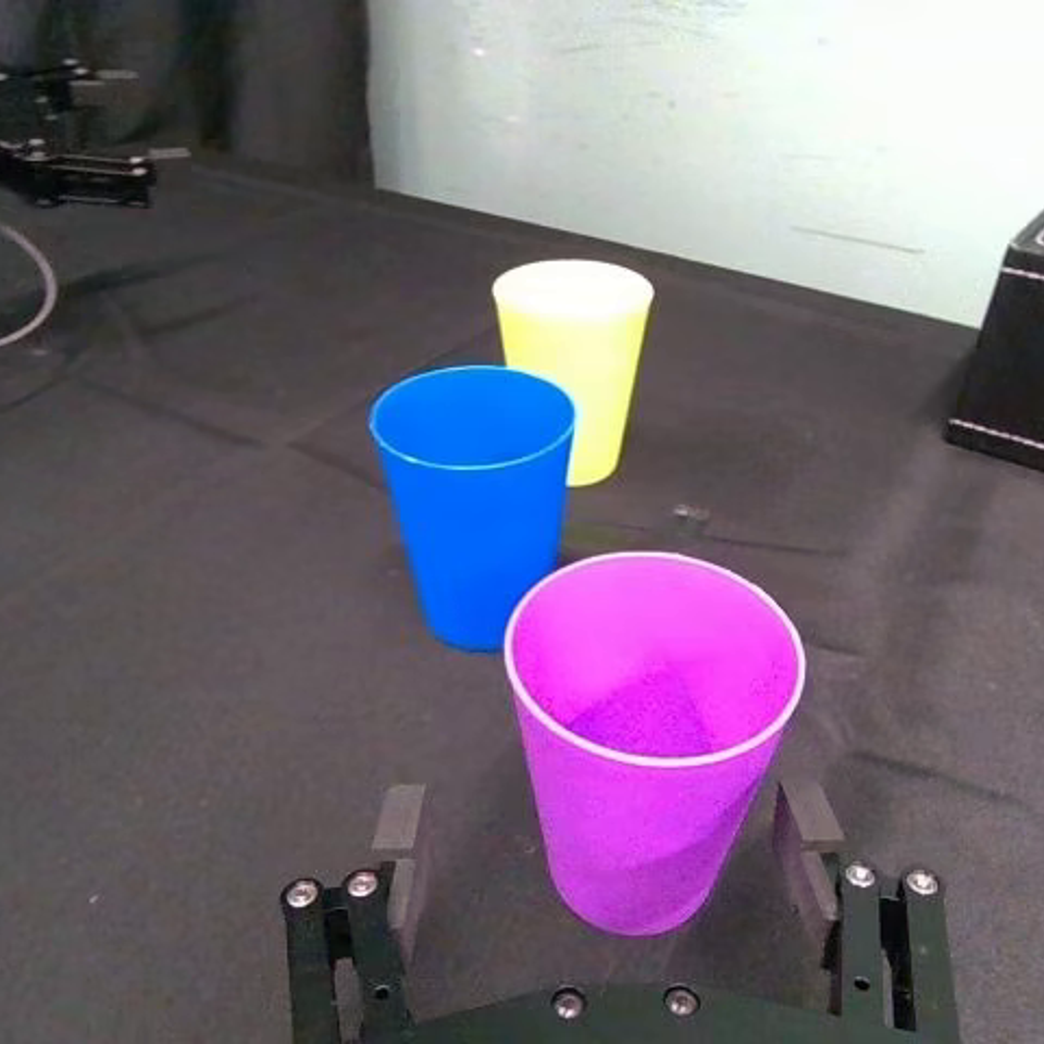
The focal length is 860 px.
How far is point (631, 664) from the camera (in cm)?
22.6
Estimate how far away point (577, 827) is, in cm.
18.6
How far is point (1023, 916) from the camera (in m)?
0.22
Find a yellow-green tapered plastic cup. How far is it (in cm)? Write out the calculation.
Position in the image: (573, 364)
Opposite edges: (502, 358), (635, 384)
Span in pixels = √((635 − 502)² + (384 − 358)²) = 136 px
True span ≈ 5.5 cm
Depth = focal length × true span ÷ span in pixels = 860 × 5.5 ÷ 136 = 34.8 cm
